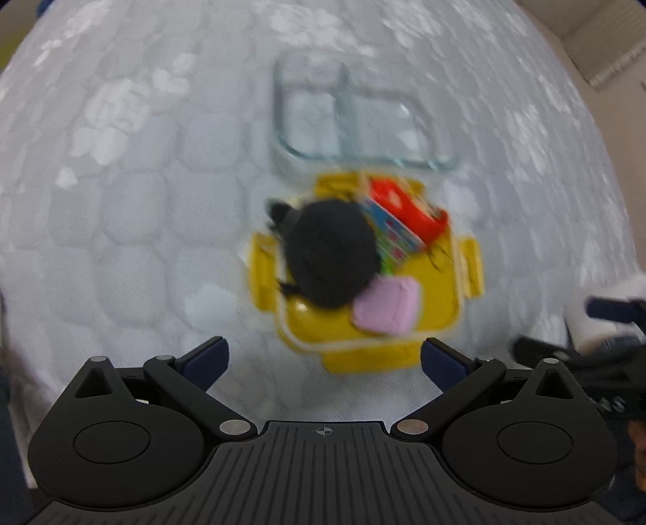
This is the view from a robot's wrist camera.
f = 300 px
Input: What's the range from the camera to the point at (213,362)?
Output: 12.3 cm
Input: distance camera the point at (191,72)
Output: 27.7 cm
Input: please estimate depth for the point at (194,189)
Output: 25.8 cm
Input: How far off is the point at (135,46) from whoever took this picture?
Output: 26.5 cm
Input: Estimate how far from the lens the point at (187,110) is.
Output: 26.8 cm
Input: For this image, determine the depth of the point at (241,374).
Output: 23.9 cm
